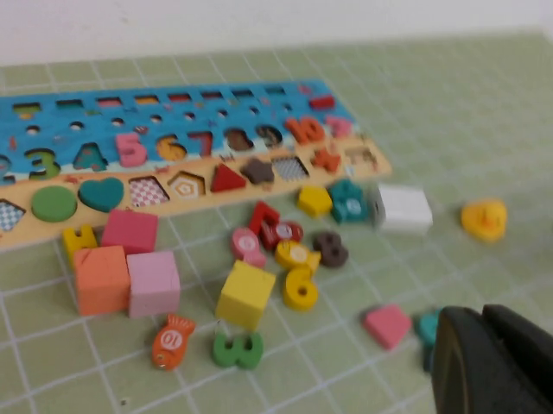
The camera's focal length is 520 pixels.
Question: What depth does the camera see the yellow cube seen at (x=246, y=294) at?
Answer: 39.1 cm

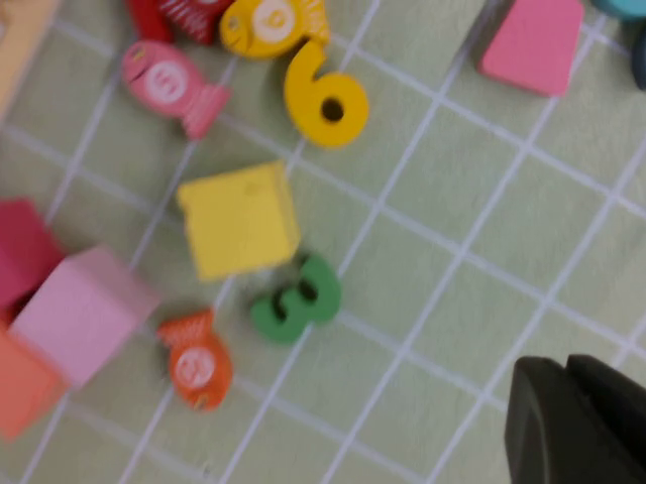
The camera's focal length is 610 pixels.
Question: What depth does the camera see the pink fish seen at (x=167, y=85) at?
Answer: 23.5 cm

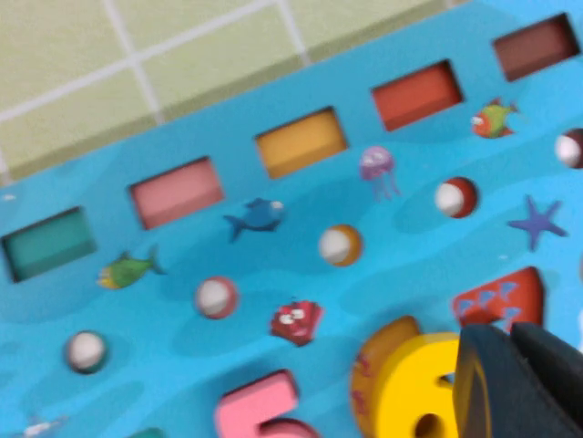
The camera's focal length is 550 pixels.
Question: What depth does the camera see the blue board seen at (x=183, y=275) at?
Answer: 16.3 cm

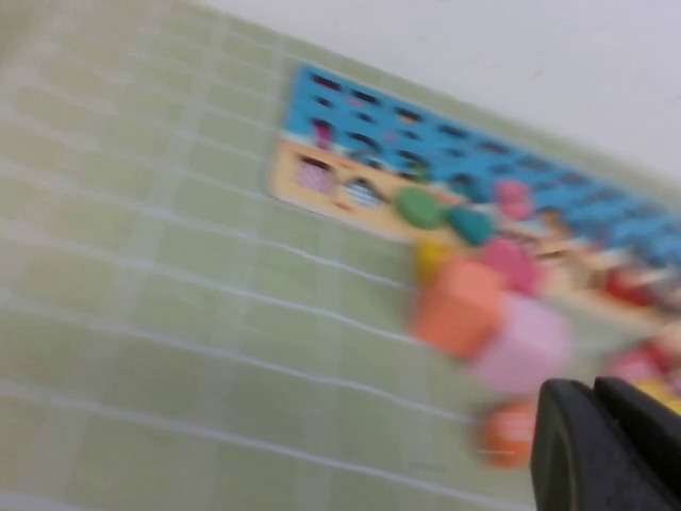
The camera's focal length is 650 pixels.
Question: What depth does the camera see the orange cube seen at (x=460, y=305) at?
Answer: 31.3 cm

